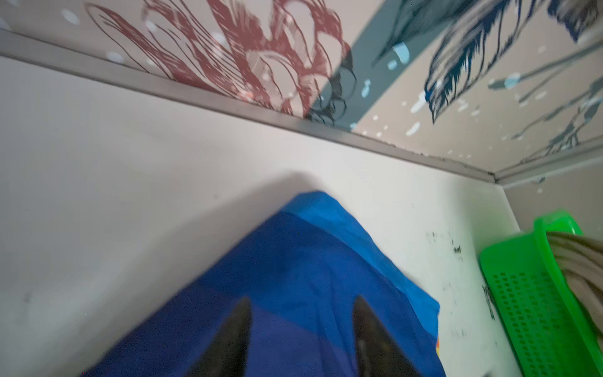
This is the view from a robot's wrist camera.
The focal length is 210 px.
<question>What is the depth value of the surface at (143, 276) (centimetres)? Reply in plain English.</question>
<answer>The surface at (143, 276) sits about 14 cm away.</answer>
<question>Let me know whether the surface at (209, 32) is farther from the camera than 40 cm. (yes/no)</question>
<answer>no</answer>
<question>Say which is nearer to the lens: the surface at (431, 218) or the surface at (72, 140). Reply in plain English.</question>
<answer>the surface at (72, 140)</answer>
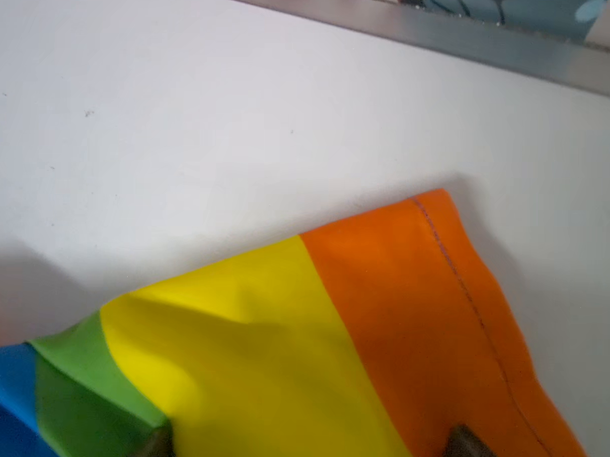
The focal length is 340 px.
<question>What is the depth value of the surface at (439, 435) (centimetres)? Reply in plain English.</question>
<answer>The surface at (439, 435) sits about 9 cm away.</answer>
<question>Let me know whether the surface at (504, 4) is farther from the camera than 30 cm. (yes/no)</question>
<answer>no</answer>
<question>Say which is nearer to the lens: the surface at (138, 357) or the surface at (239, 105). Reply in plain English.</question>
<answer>the surface at (138, 357)</answer>
